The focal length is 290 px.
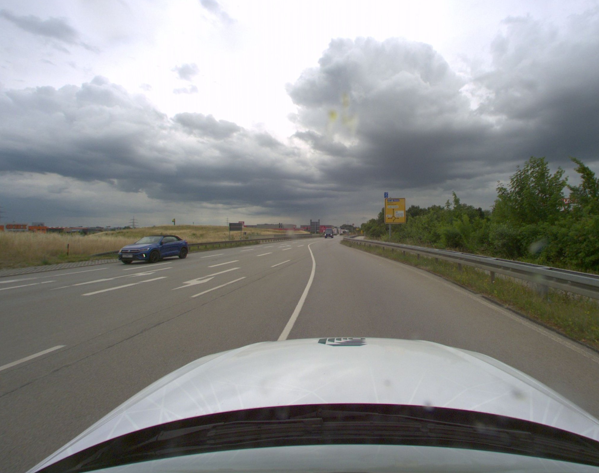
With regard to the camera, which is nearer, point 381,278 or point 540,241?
point 381,278

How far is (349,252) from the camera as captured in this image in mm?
19929

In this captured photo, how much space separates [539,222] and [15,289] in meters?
20.1

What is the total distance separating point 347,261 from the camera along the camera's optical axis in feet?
46.5

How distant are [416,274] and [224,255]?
614 inches

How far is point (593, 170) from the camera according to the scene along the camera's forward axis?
9747 mm

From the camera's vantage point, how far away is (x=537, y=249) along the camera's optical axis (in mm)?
10318

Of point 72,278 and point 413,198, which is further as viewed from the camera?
point 413,198

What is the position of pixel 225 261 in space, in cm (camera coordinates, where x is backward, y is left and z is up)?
(-1661, 391, -133)

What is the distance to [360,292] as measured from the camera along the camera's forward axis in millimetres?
7152

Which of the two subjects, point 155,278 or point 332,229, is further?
point 332,229

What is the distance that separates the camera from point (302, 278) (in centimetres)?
975

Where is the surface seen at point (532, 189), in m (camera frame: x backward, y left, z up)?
(-11.57, -10.40, 2.05)

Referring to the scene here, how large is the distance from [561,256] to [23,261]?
85.8 ft

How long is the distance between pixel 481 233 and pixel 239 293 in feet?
45.9

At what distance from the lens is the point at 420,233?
24.4 metres

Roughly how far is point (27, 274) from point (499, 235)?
21.0 meters

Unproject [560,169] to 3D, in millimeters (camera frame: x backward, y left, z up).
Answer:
(-12103, -12363, 3132)

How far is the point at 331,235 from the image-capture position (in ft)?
243

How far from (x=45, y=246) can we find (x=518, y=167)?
29.2 metres

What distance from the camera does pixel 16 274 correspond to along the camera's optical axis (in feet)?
46.4

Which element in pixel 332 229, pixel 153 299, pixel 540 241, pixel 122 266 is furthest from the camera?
pixel 332 229

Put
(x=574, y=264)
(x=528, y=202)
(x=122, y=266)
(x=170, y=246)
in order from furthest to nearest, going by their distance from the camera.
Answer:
(x=170, y=246), (x=122, y=266), (x=528, y=202), (x=574, y=264)
